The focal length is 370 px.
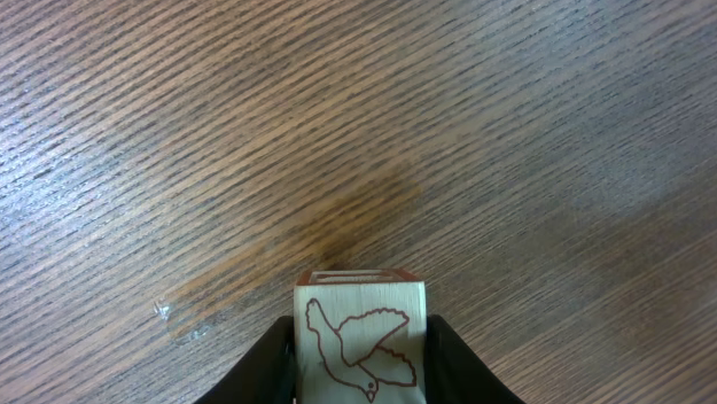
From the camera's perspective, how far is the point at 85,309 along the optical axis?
10.9cm

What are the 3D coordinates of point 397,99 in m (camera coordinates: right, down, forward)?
(0.012, -0.031, 0.112)

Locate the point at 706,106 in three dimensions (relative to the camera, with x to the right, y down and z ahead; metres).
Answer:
(0.130, -0.036, 0.136)

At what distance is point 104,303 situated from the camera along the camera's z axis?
11.0cm

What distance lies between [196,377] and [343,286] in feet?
0.239

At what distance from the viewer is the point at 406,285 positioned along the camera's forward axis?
0.086m

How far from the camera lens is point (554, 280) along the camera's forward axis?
14.3 centimetres

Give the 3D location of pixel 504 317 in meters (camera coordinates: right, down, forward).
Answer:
(0.056, 0.045, 0.142)

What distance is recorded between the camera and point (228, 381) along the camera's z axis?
62 millimetres

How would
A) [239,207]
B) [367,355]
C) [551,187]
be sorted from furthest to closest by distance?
[551,187] → [239,207] → [367,355]

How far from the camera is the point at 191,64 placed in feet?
0.323

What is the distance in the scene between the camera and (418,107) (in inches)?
4.48

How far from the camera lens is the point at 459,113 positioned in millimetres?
117

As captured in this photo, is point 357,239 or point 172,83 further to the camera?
point 357,239

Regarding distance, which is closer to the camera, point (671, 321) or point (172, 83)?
point (172, 83)

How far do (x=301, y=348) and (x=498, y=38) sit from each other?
0.343 feet

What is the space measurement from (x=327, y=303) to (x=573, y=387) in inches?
5.52

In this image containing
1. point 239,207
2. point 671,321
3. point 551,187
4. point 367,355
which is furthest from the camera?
point 671,321

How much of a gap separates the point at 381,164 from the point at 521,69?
5.4 cm

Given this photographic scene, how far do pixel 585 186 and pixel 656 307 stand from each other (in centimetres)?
7.4

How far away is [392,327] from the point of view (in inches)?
3.30

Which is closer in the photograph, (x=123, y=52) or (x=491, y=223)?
(x=123, y=52)

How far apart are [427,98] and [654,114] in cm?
8.8
